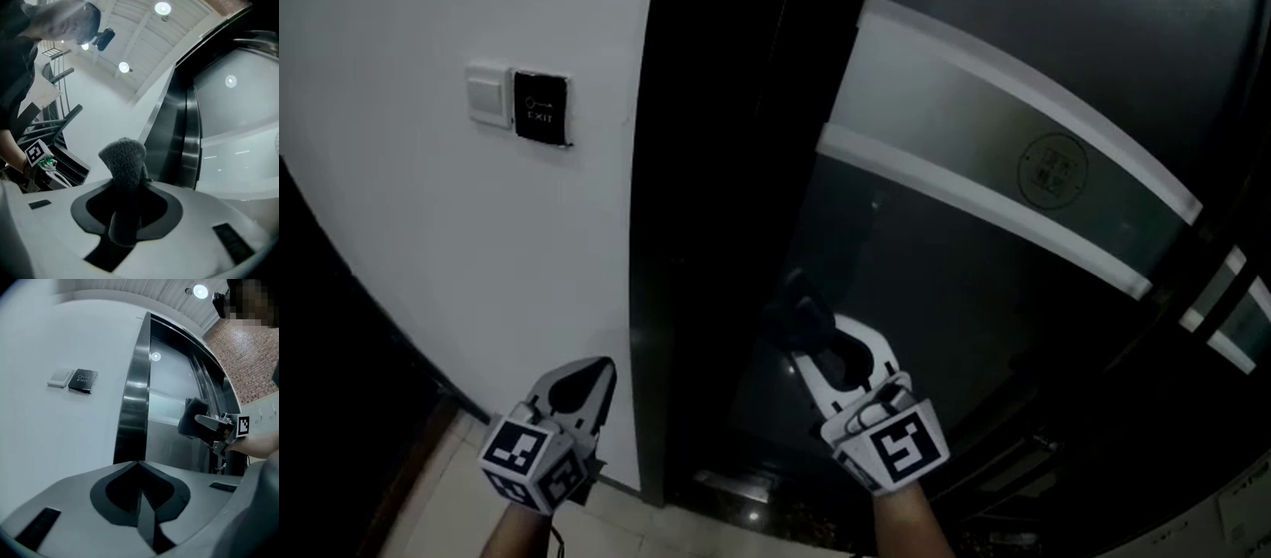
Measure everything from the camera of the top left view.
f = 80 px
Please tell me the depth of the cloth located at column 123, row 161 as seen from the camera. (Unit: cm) About 8.3 centimeters.
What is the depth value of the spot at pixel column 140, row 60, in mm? About 2864 millimeters.
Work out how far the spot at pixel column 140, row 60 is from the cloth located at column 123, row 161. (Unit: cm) About 453.7 centimeters.
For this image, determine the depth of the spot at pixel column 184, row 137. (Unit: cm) About 42.7 centimeters.
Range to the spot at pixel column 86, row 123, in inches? About 106.5 inches.
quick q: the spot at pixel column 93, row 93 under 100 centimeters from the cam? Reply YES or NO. NO.
